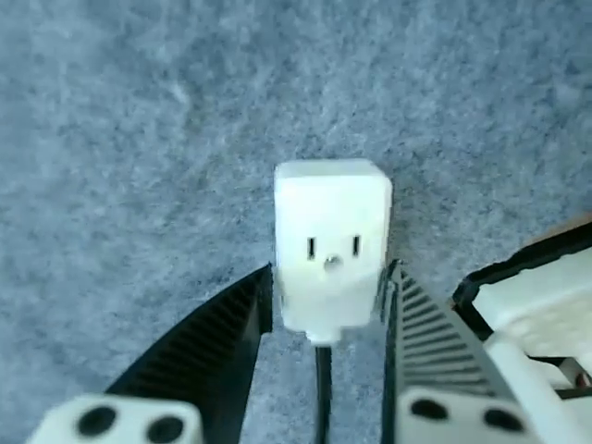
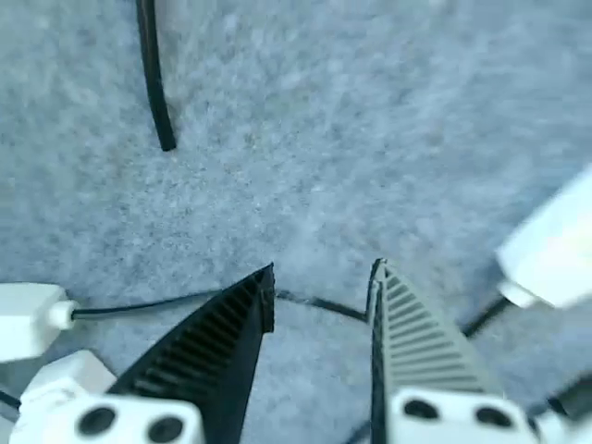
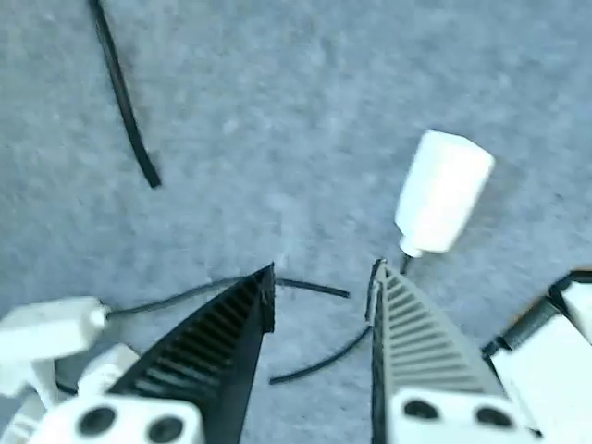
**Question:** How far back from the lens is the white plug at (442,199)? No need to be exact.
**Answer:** about 18 cm

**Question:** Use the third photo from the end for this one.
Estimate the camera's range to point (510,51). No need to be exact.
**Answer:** about 11 cm

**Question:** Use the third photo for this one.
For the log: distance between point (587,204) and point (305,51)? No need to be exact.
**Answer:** about 15 cm

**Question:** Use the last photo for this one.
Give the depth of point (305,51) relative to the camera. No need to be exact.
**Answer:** about 17 cm

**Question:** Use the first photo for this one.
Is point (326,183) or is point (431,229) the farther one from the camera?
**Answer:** point (431,229)

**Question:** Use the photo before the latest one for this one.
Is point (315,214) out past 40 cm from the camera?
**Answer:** no

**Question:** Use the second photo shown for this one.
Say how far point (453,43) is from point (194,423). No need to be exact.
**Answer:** about 12 cm

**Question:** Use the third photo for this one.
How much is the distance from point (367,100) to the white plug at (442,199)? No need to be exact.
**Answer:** about 5 cm

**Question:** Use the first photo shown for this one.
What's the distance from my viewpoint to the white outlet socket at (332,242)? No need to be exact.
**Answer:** about 11 cm

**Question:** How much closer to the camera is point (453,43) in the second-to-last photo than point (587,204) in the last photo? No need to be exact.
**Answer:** 8 cm

